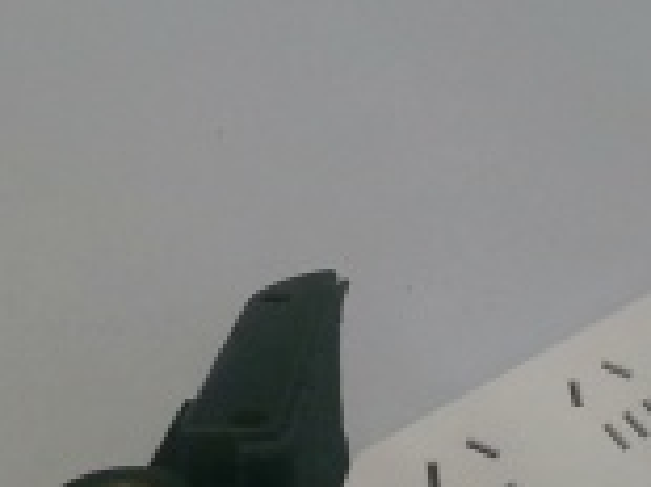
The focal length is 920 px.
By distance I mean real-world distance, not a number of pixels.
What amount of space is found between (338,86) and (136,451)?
0.522 feet

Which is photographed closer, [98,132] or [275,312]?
[275,312]

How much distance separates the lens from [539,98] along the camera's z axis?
13.28 inches

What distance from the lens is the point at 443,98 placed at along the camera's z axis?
0.34 meters

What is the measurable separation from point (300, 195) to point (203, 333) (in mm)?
62

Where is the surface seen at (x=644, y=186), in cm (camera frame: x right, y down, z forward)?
(11.0, -2.0, 30.7)

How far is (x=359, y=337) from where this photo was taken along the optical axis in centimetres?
26.2

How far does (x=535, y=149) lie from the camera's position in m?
0.32

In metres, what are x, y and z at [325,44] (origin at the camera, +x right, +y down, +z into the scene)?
(0.001, -0.076, 0.354)

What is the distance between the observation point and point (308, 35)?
0.36m

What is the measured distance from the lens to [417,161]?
1.023 feet

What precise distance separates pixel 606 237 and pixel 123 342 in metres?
0.15

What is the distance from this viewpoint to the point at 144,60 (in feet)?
1.12

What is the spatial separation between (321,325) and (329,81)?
0.25 meters

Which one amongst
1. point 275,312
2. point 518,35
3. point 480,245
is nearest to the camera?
point 275,312

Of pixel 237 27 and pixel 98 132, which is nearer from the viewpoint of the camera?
pixel 98 132

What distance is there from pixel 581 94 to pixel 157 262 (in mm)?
170

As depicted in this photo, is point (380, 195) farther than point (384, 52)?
No

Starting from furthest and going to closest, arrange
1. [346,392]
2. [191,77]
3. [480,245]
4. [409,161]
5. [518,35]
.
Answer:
[518,35]
[191,77]
[409,161]
[480,245]
[346,392]

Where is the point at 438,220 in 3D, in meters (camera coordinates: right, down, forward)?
(0.037, -0.007, 0.294)

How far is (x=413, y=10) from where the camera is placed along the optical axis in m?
0.37

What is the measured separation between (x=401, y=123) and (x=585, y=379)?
137 mm

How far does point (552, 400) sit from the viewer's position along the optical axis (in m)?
0.21
